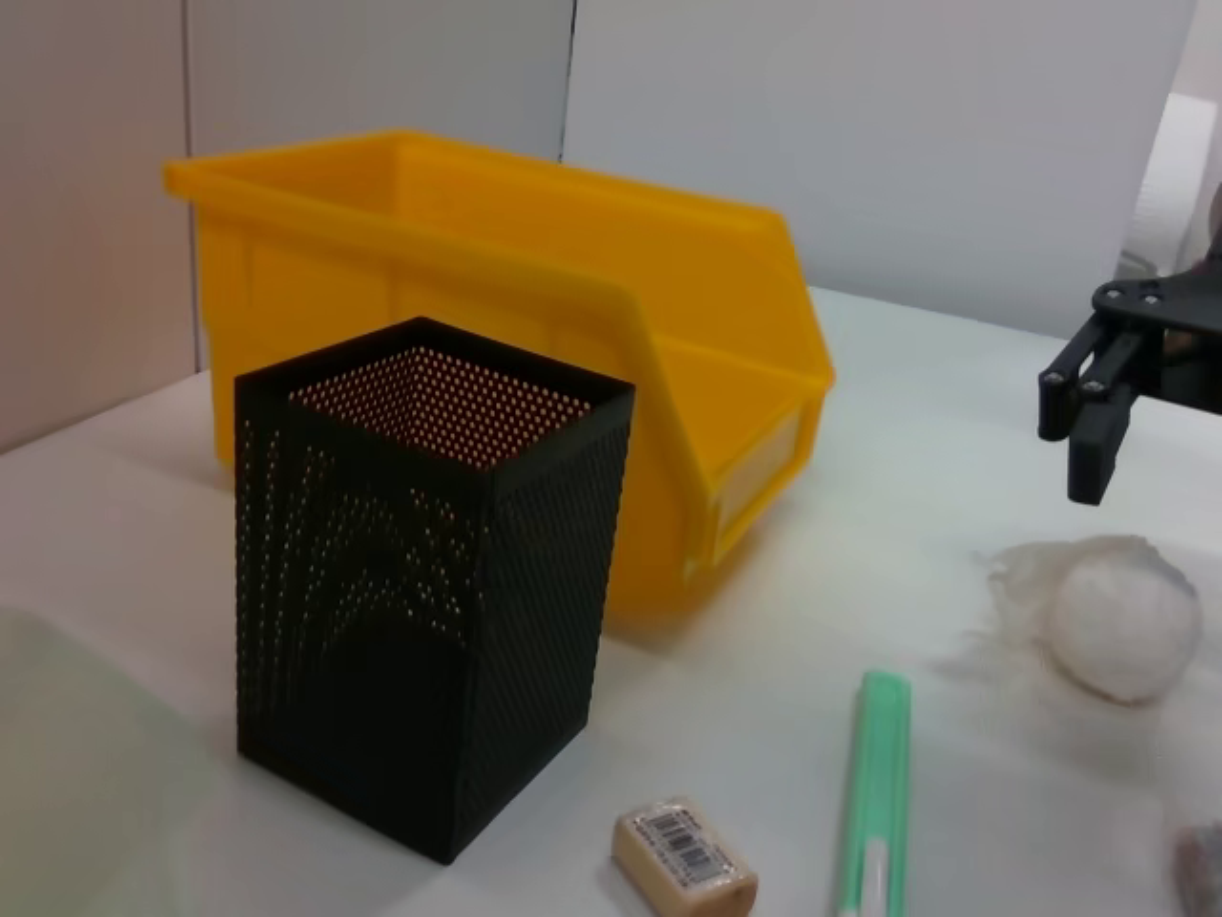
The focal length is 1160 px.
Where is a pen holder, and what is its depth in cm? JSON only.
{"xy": [432, 595], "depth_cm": 26.1}
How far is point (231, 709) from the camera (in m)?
0.34
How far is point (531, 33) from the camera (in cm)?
77.7
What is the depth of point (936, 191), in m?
0.80
